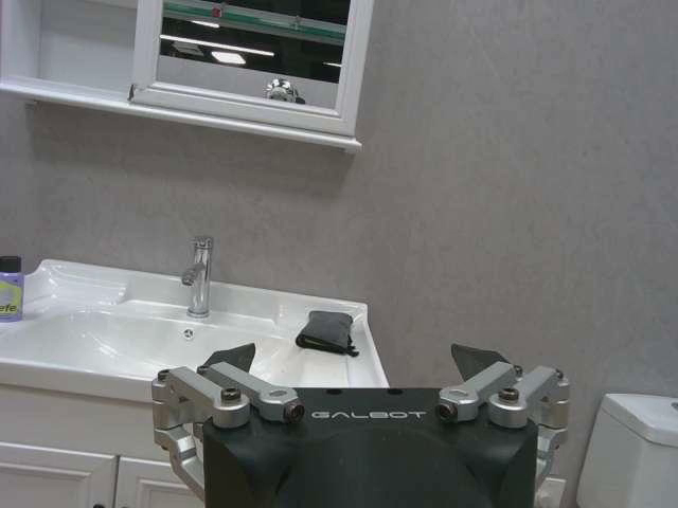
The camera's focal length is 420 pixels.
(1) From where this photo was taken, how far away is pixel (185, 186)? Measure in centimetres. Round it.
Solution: 101 cm.
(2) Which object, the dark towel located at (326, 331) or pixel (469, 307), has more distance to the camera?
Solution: Pixel (469, 307).
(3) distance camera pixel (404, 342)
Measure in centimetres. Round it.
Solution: 107 cm.
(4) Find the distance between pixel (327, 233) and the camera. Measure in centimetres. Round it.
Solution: 103 cm.
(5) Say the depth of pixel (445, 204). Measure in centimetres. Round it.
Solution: 102 cm.
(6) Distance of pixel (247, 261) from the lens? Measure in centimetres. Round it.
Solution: 104 cm.
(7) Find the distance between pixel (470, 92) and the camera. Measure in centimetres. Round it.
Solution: 98 cm.
